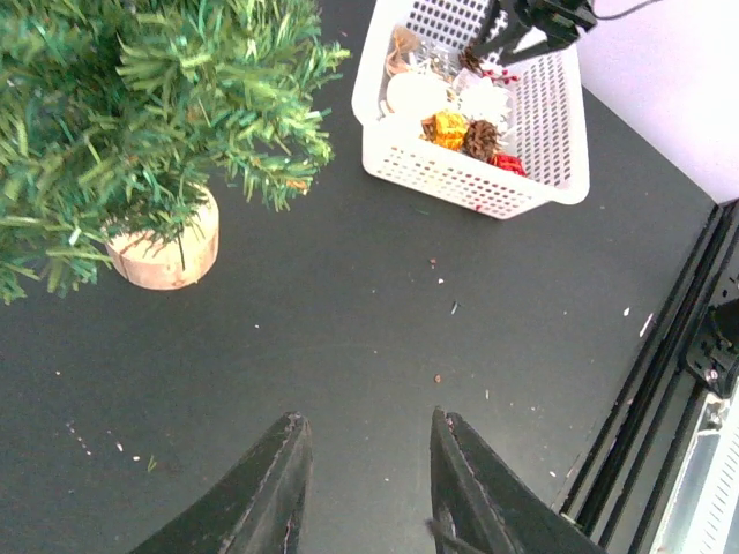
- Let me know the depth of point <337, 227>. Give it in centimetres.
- 48.6 cm.
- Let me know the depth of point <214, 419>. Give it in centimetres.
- 37.0 cm.
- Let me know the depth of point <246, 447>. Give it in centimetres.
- 36.8 cm.
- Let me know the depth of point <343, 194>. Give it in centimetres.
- 50.7 cm.
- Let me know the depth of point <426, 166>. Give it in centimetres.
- 47.3 cm.
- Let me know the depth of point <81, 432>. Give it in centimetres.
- 33.8 cm.
